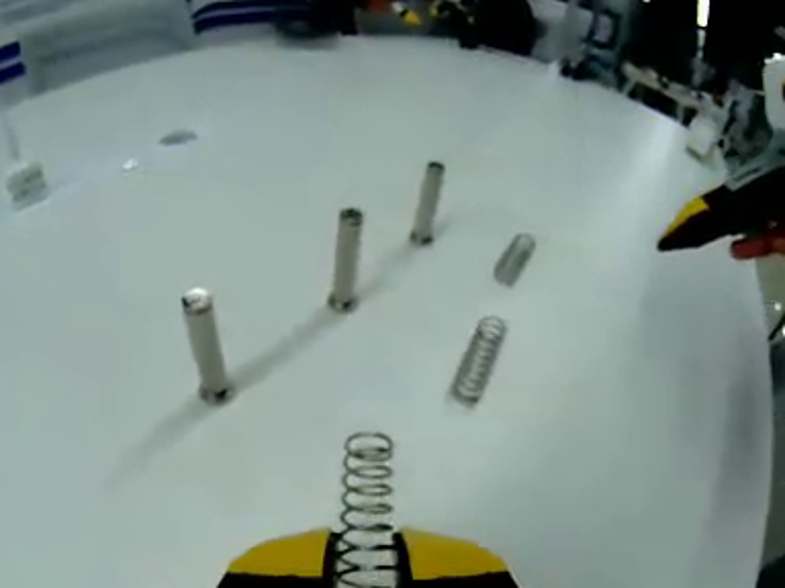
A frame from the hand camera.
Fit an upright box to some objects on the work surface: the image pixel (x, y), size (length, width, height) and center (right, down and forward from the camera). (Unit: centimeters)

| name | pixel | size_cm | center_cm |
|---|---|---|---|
| metal cylindrical post | [215, 386] | [1.3, 1.2, 5.7] | [-7.5, 2.4, 16.4] |

